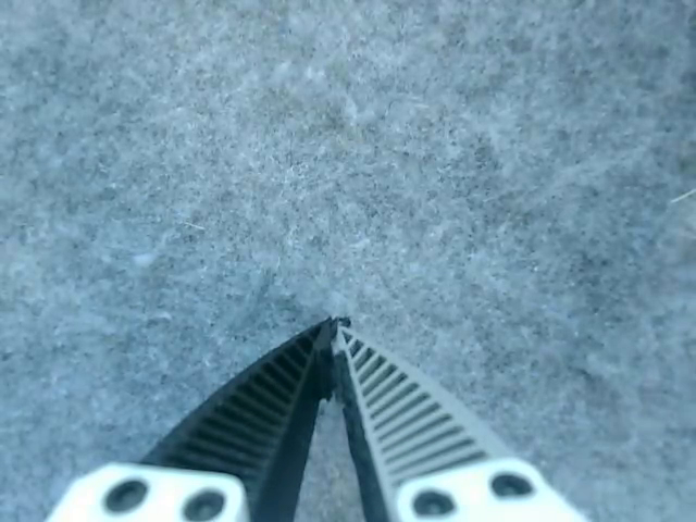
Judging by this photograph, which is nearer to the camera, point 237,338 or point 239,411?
point 239,411

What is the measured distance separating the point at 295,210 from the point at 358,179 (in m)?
0.020

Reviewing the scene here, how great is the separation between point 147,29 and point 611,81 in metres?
0.133

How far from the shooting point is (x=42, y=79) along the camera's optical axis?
0.144m

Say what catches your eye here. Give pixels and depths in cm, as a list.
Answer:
- grey carpet (326, 141): 13.8 cm

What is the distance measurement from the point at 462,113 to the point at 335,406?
87mm

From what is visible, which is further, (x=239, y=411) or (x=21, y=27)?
(x=21, y=27)

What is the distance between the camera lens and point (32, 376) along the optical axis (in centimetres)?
13.5

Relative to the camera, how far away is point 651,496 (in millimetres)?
123

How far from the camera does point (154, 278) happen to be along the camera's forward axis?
13.6 cm

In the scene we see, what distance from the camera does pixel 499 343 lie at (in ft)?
0.425

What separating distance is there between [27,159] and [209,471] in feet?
0.370

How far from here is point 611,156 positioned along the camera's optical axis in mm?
133

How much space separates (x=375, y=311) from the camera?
0.434ft

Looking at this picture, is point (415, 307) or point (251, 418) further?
point (415, 307)

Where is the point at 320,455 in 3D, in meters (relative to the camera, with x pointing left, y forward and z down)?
(0.007, 0.128, 0.050)

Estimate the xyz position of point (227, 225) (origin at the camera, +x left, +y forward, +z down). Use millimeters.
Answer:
(33, 137, -10)

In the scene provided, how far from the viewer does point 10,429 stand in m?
0.134
